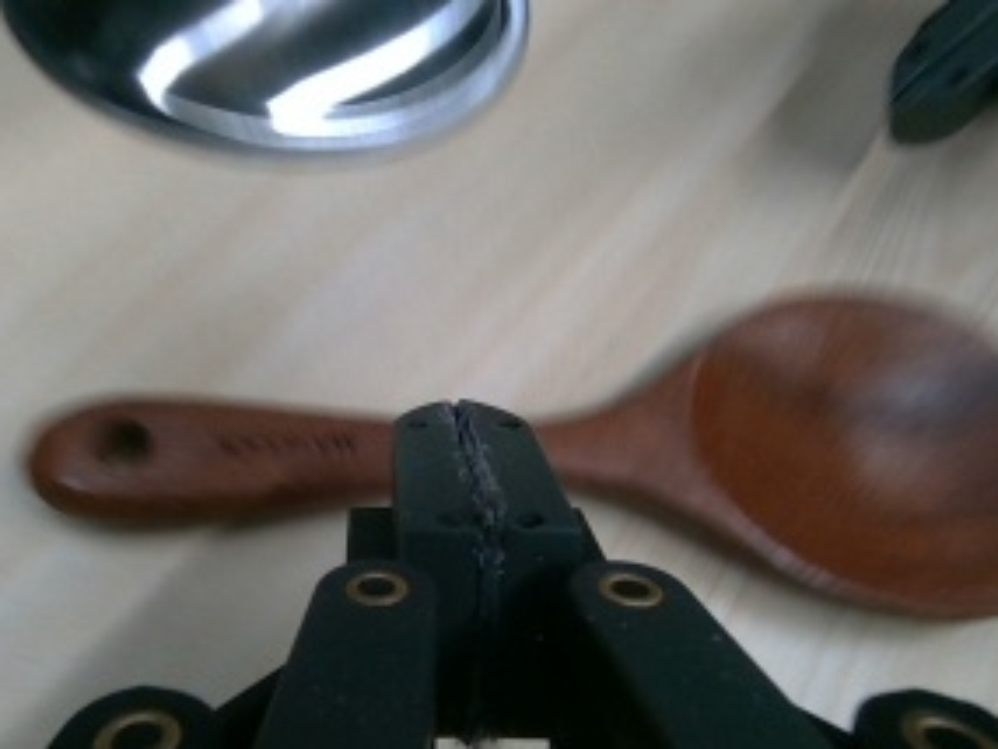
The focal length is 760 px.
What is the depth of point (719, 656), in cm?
6.2
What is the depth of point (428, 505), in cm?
8.4
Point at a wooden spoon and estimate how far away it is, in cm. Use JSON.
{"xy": [849, 439], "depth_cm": 16.4}
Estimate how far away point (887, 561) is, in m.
0.151
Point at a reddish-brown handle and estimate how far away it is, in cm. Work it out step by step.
Pixel: (138, 460)
Edge pixels: (210, 404), (210, 516)
Size in the image = 516 - 404 = 112 px
True size ≈ 2.0 cm
Depth = focal length · true size / size in the image = 760 · 2.0 / 112 = 13.6 cm
